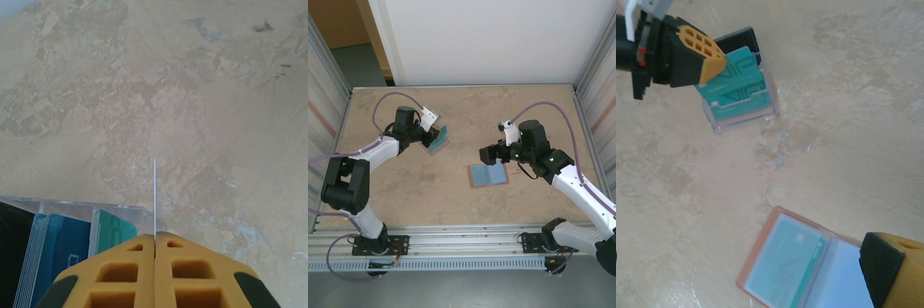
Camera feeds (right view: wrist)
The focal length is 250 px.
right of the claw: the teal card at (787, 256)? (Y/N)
Y
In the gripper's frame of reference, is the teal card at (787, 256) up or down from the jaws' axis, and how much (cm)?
The teal card at (787, 256) is 16.0 cm down.
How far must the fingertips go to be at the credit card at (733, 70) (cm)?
I estimate 29.3 cm.
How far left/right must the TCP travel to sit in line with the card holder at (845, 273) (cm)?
For the card holder at (845, 273): 11.0 cm right.
